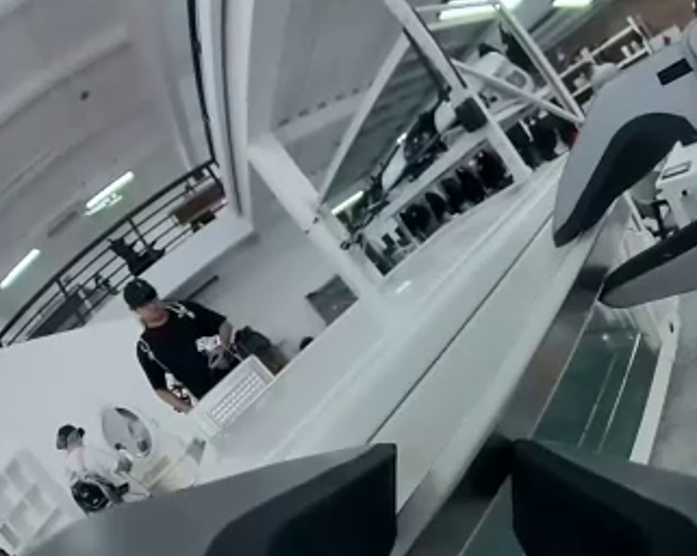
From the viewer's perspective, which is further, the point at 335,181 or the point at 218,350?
the point at 335,181

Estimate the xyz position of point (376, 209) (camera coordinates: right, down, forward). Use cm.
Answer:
(15.4, -40.2, 193.0)

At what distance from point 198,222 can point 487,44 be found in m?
4.655

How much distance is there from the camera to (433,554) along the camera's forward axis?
82 millimetres

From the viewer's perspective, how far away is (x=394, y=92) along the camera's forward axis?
1.400m

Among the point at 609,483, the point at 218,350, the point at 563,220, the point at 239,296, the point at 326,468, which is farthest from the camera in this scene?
the point at 239,296

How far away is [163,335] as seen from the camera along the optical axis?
2017 mm

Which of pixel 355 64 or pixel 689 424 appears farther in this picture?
pixel 355 64

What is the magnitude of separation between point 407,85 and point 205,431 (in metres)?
1.777

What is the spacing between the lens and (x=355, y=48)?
8.929 ft

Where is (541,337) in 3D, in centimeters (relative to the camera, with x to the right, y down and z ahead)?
(6.9, 2.3, 10.5)

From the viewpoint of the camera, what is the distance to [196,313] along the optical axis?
212.6cm

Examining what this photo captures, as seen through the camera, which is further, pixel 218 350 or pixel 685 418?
pixel 218 350

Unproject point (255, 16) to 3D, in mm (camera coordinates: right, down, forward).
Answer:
(-562, -1302, 1485)

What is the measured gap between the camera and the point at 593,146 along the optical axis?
0.375 ft

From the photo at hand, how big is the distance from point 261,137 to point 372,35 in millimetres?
1342

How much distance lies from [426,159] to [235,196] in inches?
136.63

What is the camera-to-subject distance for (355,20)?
2.318m

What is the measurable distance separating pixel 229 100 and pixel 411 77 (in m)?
1.696

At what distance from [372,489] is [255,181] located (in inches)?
148.73

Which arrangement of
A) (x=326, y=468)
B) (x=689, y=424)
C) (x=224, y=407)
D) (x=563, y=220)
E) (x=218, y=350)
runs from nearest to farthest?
(x=326, y=468), (x=563, y=220), (x=689, y=424), (x=224, y=407), (x=218, y=350)

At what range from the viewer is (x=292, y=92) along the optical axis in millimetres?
2878

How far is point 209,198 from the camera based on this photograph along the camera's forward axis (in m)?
4.980
